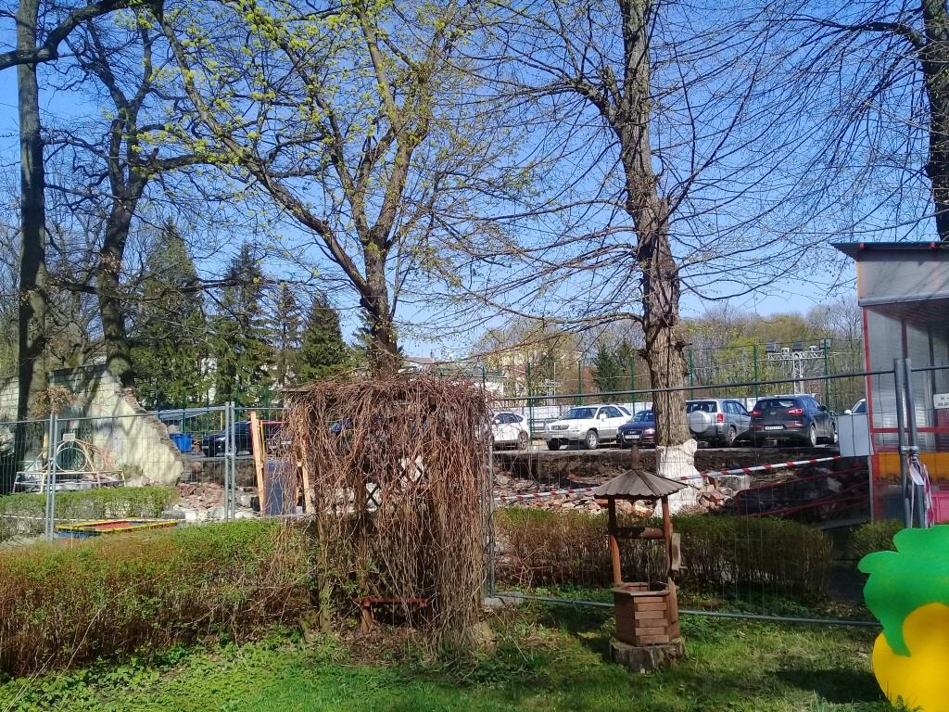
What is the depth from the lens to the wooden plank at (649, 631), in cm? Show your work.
Opposite edges: (635, 632), (666, 631)
True size across the view ≈ 21.2 cm
Size in the image = √((666 - 635)² + (632 - 631)²) = 31 px
Focal length ≈ 850 px
Distance = focal length · true size / size in the image = 850 · 21.2 / 31 = 581.3 cm
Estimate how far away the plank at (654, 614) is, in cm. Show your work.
Opposite edges: (634, 613), (669, 615)
True size across the view ≈ 24.1 cm
Size in the image = √((669 - 634)² + (615 - 613)²) = 35 px
Distance = focal length · true size / size in the image = 850 · 24.1 / 35 = 585.3 cm
